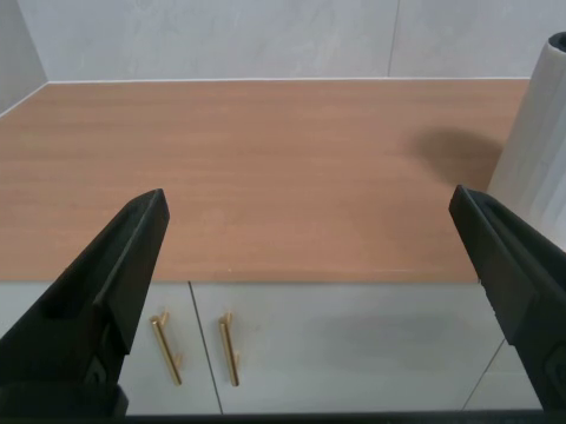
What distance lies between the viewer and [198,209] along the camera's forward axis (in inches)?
19.10

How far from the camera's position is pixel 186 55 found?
2.812 feet

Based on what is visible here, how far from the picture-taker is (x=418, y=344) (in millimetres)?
517

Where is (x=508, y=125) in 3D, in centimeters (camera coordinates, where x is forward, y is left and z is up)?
(68.2, -40.4, 15.5)

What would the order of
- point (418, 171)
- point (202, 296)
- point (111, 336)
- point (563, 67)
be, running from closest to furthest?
1. point (111, 336)
2. point (563, 67)
3. point (202, 296)
4. point (418, 171)

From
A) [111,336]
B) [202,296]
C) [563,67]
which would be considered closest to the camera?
[111,336]

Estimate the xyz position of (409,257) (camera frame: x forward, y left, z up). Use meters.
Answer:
(0.413, -0.137, -0.049)

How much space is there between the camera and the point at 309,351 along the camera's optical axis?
52.7cm

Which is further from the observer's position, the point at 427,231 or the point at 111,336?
the point at 427,231

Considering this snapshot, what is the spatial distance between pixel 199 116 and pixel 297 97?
8.31 inches

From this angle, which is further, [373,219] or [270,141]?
[270,141]

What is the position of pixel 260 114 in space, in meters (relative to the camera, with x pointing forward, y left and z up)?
(0.728, 0.043, 0.185)

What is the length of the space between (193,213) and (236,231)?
66mm

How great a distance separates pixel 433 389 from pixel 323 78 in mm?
677

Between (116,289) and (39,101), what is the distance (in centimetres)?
88.2

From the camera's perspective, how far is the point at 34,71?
2.745 feet

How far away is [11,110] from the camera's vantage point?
2.491 ft

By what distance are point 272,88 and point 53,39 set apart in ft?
1.60

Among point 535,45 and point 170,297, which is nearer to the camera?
point 170,297

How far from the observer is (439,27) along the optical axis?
0.83m

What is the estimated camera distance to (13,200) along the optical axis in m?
0.51

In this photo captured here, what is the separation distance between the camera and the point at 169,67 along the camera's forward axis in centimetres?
87.1

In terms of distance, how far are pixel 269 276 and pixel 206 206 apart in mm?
140
